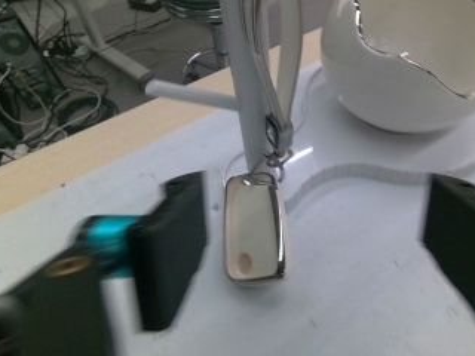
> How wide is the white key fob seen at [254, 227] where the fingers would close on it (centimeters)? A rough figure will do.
about 4 centimeters
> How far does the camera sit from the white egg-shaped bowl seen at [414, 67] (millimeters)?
about 186 millimeters
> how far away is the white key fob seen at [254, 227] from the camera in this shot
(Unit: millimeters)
about 203 millimeters
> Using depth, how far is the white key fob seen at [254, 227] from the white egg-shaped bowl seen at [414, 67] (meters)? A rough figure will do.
about 0.14 meters
